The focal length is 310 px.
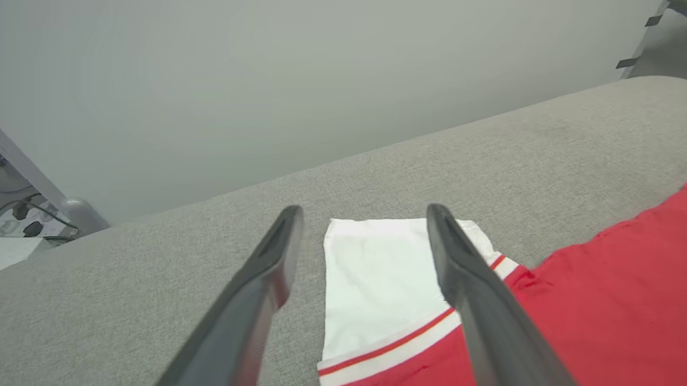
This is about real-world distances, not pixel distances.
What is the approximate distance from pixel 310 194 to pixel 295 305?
112 millimetres

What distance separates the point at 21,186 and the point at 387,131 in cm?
109.7

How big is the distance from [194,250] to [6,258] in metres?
0.488

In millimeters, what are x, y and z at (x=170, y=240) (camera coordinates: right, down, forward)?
(-153, 42, 279)

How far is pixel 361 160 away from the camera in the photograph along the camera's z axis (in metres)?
0.332

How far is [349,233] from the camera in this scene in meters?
0.263

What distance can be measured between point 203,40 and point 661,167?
50.0 cm

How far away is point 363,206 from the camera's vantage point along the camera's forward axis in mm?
283

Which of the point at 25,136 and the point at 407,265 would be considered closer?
the point at 407,265

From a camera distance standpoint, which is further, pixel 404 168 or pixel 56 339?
pixel 404 168

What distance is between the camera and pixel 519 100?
1.876 feet

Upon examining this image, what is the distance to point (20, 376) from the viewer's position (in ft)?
0.670

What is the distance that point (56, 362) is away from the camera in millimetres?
209

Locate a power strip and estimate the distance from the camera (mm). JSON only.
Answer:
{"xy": [22, 218], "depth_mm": 765}

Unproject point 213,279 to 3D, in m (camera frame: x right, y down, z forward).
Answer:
(-0.101, 0.067, 0.243)

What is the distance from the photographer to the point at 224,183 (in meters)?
0.501

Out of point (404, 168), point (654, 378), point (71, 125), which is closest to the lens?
point (654, 378)

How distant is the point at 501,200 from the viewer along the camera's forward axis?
272mm
